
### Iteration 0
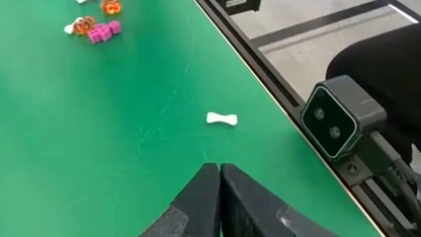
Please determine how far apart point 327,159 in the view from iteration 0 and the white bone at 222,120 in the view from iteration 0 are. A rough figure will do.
Around 9 centimeters

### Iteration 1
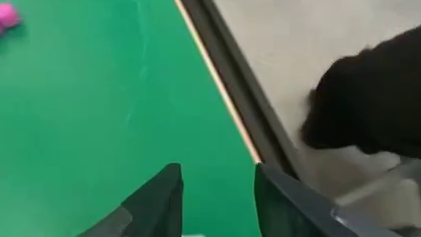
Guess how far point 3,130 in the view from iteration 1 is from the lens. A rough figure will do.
Around 16 centimeters
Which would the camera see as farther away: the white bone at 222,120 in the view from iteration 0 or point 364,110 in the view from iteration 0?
The white bone at 222,120 in the view from iteration 0
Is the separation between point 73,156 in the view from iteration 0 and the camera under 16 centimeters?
Nope
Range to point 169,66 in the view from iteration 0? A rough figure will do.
Around 32 centimeters
